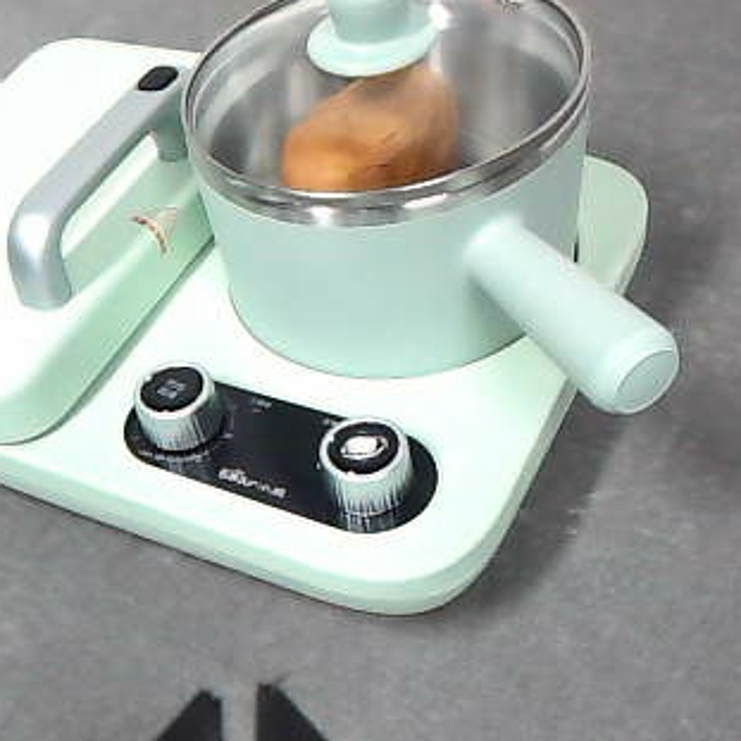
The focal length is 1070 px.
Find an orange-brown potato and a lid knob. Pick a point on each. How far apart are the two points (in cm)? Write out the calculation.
Orange-brown potato: at (387, 132), depth: about 41.0 cm
Lid knob: at (375, 32), depth: about 39.5 cm
Offset in the image plane: about 3.2 cm
Depth offset = 41.0 - 39.5 = 1.5 cm
Straight-line distance = sqrt(offset in the image plane^2 + depth offset^2) = sqrt(3.2^2 + 1.5^2) = 3.5 cm
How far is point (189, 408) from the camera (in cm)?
42.3
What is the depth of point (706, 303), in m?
0.508
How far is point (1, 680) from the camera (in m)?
0.449
